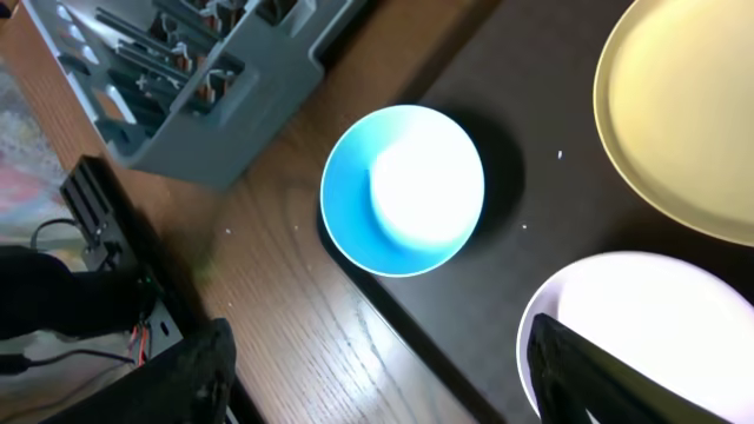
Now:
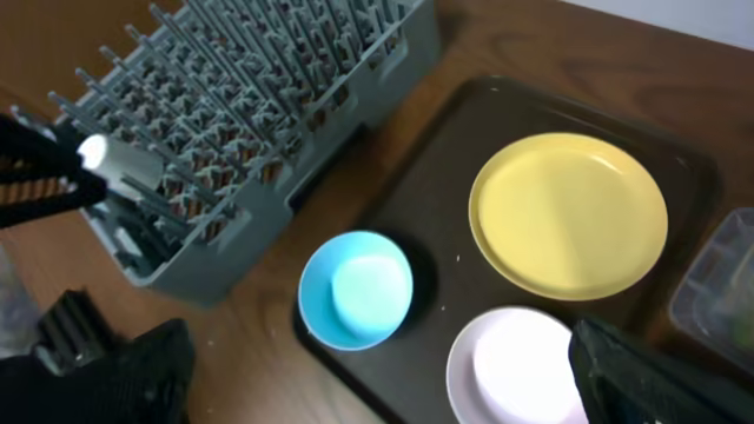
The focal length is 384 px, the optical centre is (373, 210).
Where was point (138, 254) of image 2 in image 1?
[132, 124]
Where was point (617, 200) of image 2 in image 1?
out of view
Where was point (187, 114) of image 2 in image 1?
out of view
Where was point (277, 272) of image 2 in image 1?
[302, 153]
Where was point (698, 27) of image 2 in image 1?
out of view
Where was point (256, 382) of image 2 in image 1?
[277, 283]
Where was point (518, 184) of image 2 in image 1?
[697, 33]
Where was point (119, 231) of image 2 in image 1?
[110, 90]
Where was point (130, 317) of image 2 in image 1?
[146, 191]
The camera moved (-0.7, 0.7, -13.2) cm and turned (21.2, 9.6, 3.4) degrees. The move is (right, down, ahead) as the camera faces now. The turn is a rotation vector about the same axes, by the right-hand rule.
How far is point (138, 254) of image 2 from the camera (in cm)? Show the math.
In image 1: (132, 124)
Lens distortion: small
Without the rotation = (132, 124) rotated by (-21.2, -9.6, -3.4) degrees = (32, 285)
Parallax in x = 32 - 138 = -106 px
Pixels from centre = 32 - 373 = -341 px
Depth = (focal length * move right - pixels from centre * move ahead) / parallax = (384 * (-0.7) - (-341) * (-13.2)) / (-106) = (-268.8 - 4501.2) / (-106) = -4770 / (-106) = 45.0 cm
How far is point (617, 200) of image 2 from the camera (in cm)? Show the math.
In image 1: out of view, so can't triangulate
Estimated depth ~ 39.3 cm
